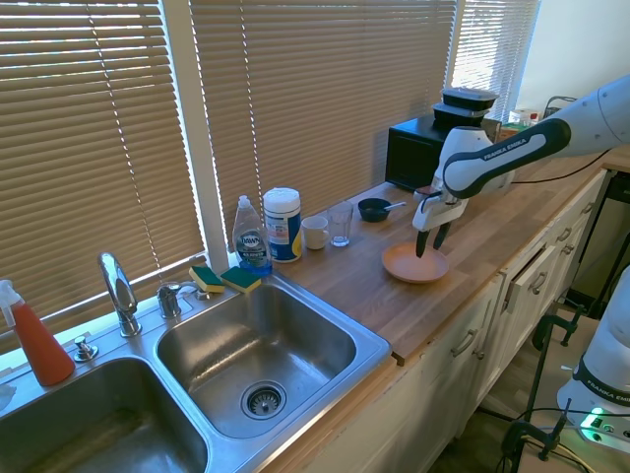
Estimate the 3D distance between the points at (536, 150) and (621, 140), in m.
0.128
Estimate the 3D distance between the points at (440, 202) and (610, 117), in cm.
38.6
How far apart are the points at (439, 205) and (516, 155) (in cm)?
25.3
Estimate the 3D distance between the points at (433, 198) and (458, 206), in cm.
12.3
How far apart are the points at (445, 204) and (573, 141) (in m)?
0.335
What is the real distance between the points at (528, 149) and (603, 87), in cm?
14.7
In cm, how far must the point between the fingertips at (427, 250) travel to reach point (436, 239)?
4.6
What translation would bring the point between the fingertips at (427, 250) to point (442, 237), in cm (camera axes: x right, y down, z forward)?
4.1, -3.6, 0.1
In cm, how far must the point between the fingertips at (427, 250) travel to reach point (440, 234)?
5.9
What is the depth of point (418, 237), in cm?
104.0
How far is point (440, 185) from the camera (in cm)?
96.9
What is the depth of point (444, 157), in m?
0.944
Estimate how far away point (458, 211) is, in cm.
106.7
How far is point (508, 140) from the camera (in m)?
0.755
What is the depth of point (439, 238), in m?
1.107
